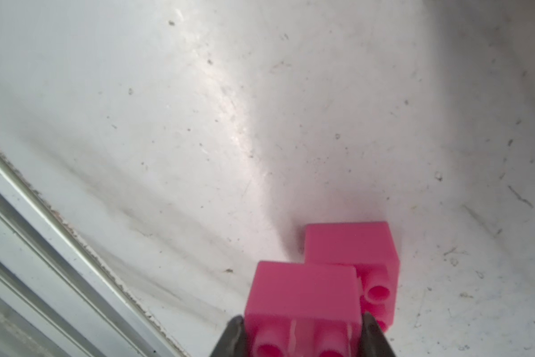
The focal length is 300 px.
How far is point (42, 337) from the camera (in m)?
0.15
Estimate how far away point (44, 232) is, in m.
0.12
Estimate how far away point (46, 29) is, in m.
0.09
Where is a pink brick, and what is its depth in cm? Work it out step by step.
Position in the image: (304, 315)
Opposite edges: (247, 333), (358, 338)
Apparent size = sqrt((358 - 247)^2 + (338 - 333)^2) = 111 px
True size: about 2.8 cm
Depth = focal length * true size / apparent size = 300 * 2.8 / 111 = 7.6 cm
